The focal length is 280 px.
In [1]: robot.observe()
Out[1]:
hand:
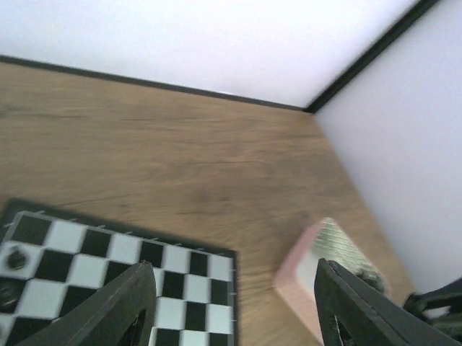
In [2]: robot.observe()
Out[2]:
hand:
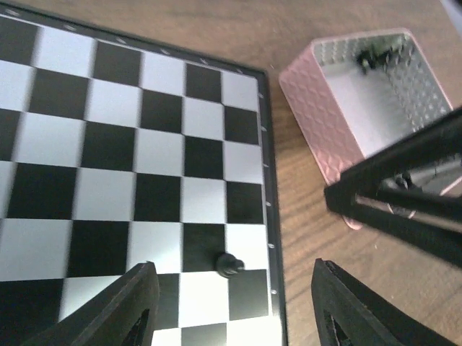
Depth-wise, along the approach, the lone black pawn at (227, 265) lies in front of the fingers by 7.1 cm.
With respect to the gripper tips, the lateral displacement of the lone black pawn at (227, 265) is 0.5 cm to the left.
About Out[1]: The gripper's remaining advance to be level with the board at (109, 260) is 17.2 cm.
